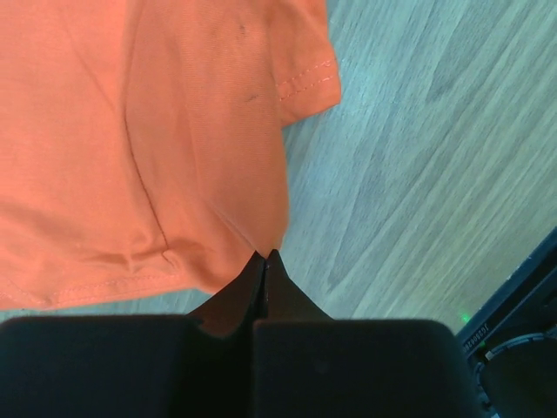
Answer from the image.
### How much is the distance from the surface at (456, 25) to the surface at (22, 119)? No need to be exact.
195 millimetres

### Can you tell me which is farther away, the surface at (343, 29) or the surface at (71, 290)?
the surface at (71, 290)

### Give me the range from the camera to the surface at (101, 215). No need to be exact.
179 millimetres

